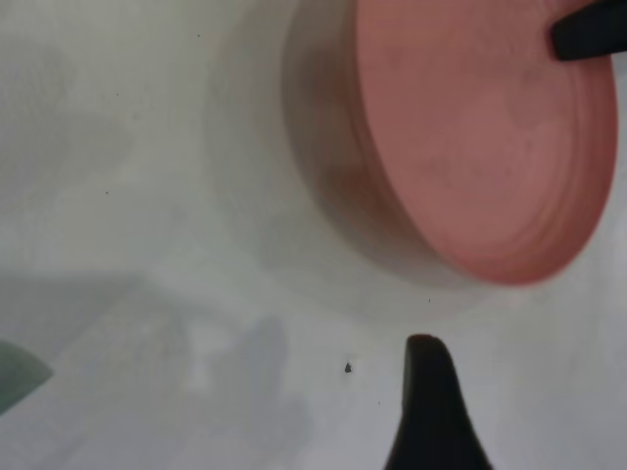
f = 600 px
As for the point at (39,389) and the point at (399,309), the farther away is the point at (399,309).
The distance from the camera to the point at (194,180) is 28.1 cm.
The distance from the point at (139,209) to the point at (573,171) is 24.3 cm.
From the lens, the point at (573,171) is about 35.0 cm away.
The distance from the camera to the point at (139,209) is 26.8 cm.
